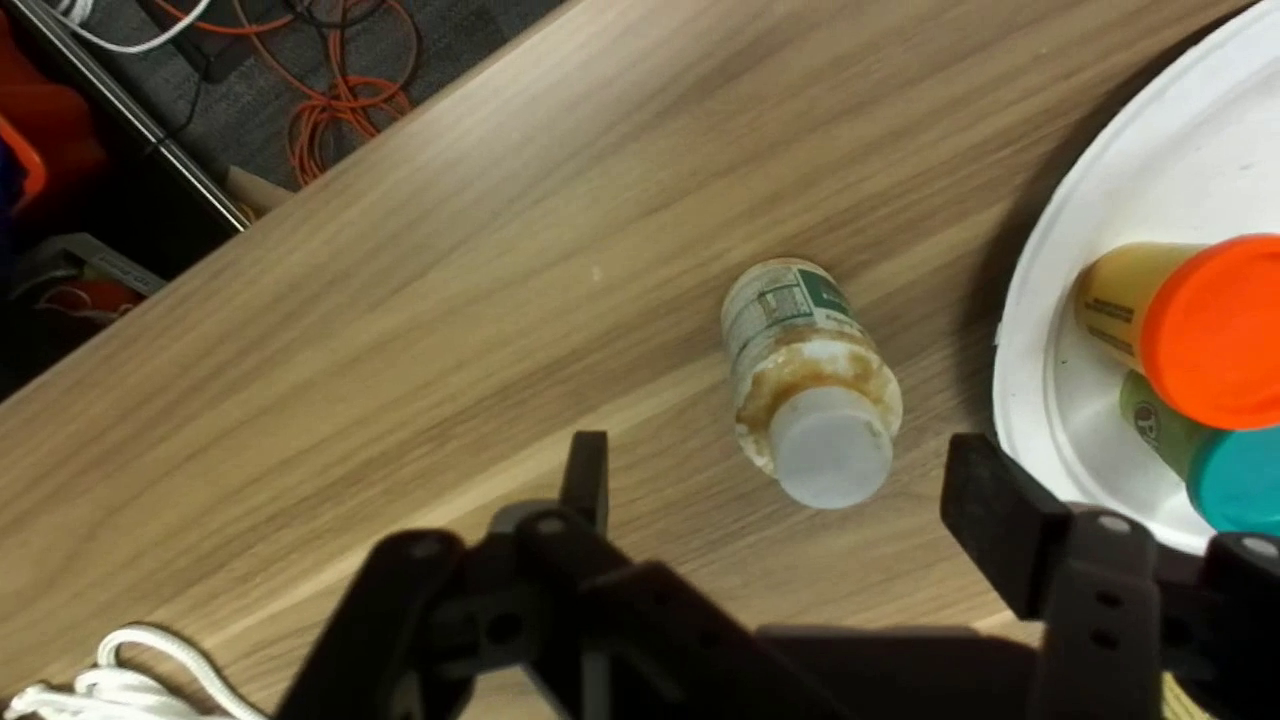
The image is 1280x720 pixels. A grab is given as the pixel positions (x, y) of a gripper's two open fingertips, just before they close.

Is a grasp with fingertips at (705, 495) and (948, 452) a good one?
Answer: No

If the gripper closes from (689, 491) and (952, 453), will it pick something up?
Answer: No

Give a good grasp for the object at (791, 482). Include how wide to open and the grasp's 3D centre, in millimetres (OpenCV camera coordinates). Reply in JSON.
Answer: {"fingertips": [[692, 427], [931, 345]], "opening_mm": 64, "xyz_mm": [43, 6, 190]}

